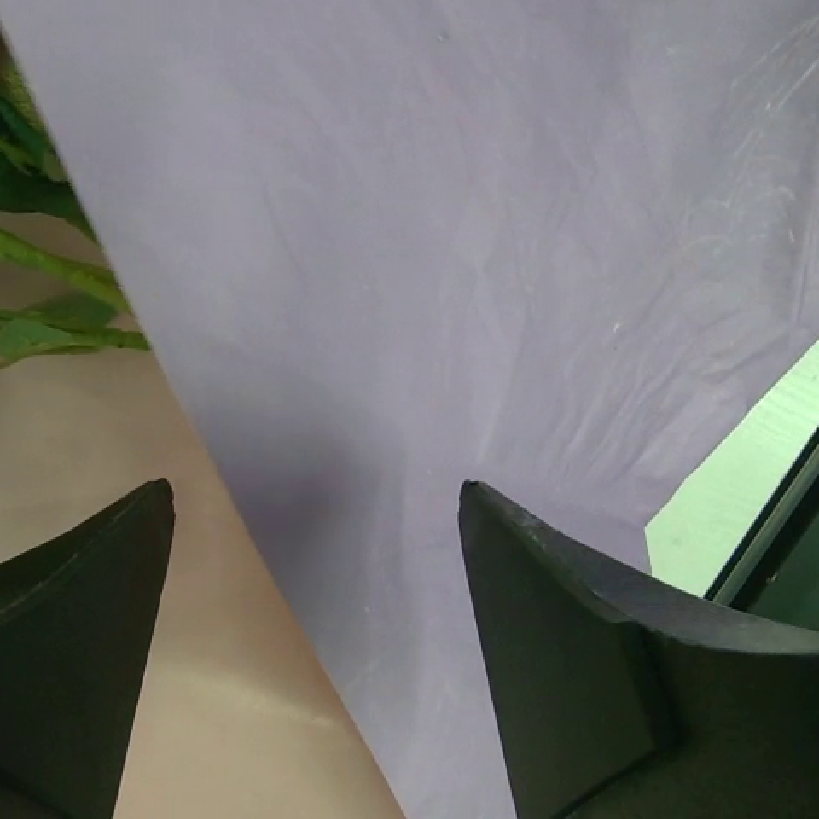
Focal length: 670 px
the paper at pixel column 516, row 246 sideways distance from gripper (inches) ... right by 2.8
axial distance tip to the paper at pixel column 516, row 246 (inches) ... 4.8
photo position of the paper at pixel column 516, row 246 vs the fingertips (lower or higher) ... higher
